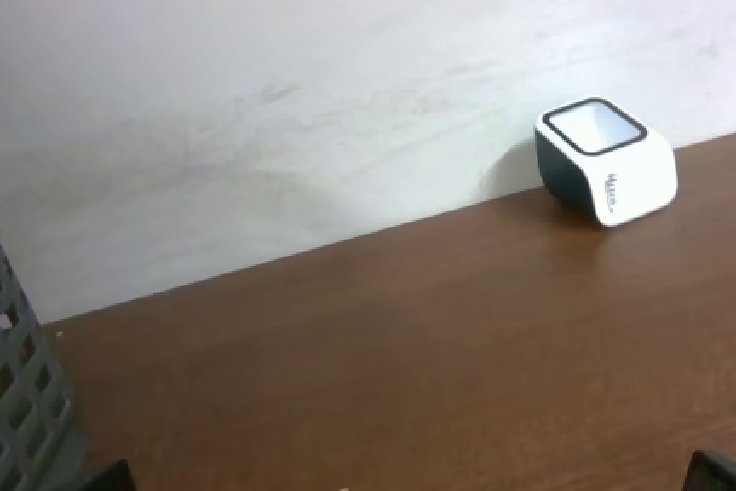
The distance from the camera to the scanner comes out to 0.48 meters.
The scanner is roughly 0.12 meters across.
